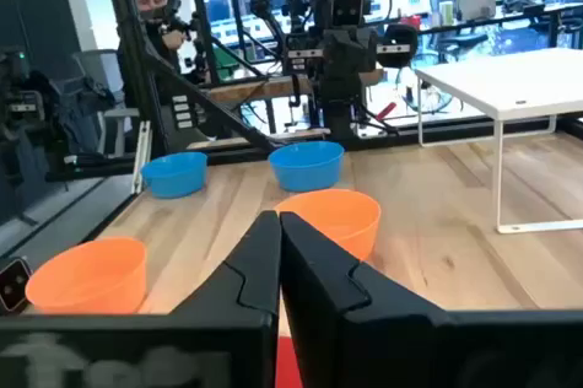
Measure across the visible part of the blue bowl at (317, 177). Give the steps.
Actual size ≈ 10.0 cm
Opposite edges: (273, 166), (340, 166)
Apparent size = 340 − 273 = 67 px
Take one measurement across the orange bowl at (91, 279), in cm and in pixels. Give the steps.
Actual size ≈ 11.7 cm
Opposite edges: (32, 275), (145, 275)
Apparent size = 145 − 32 = 113 px
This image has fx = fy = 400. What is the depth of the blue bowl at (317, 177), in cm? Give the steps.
Distance = focal length × actual size / apparent size = 400 × 10.0 / 67 = 59.7 cm
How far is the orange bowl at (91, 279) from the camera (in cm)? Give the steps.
Distance = focal length × actual size / apparent size = 400 × 11.7 / 113 = 41.4 cm
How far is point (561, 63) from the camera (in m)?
0.513
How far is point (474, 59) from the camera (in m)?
0.644
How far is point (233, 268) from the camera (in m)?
0.073
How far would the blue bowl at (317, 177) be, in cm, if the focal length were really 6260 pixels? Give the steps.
Distance = focal length × actual size / apparent size = 6260 × 10.0 / 67 = 934.3 cm
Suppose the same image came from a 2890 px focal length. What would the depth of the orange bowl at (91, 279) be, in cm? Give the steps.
Distance = focal length × actual size / apparent size = 2890 × 11.7 / 113 = 299.2 cm
